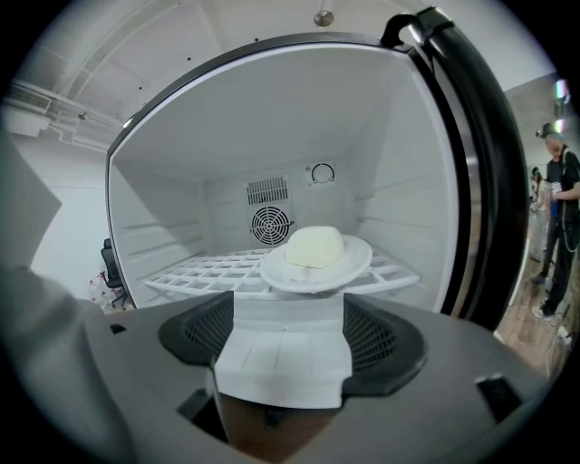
**The surface at (224,239) is how far from the camera? In centimetres, please.**
about 31.2cm

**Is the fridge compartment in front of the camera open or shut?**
The fridge compartment is open.

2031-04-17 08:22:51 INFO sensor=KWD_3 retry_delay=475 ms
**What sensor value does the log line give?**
KWD_3

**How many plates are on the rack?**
There is one plate on the rack.

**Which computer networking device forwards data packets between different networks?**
A router

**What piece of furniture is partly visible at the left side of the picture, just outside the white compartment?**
A black office chair

**Relative to the camera, is the fridge shelf @ (201,276) farther off than the surface at (365,278)? Write 1 for yes and 0 for no.**
1

